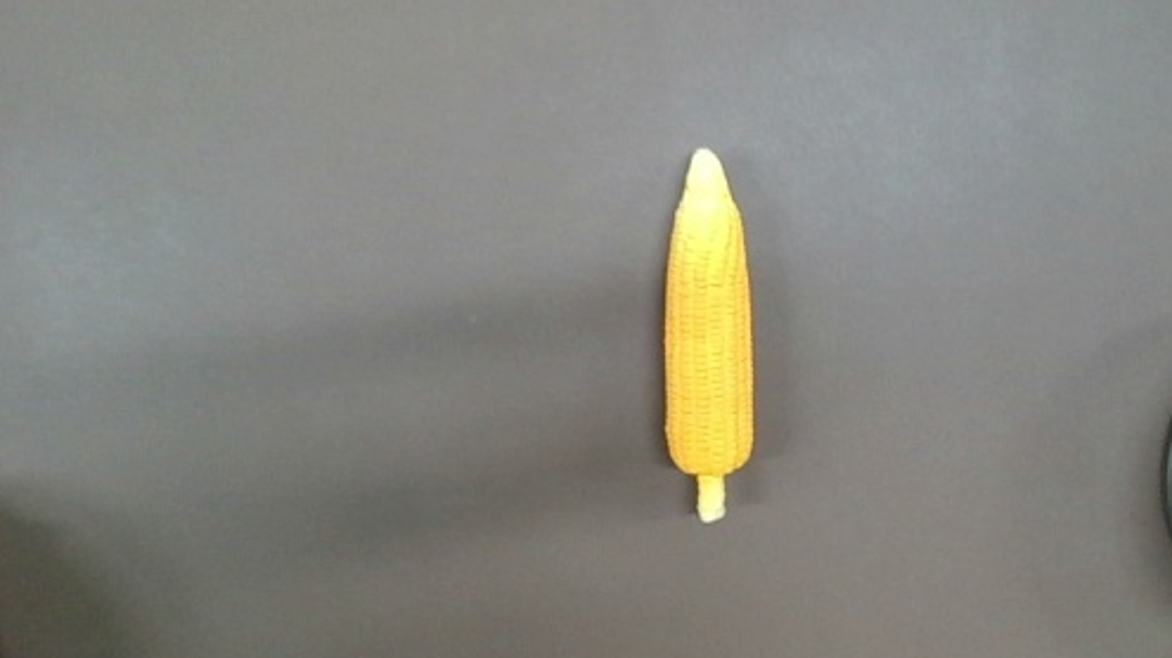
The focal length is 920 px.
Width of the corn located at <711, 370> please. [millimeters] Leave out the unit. 47
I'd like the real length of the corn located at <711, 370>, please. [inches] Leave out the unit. 8.2
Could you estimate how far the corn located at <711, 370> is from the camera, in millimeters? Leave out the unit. 502
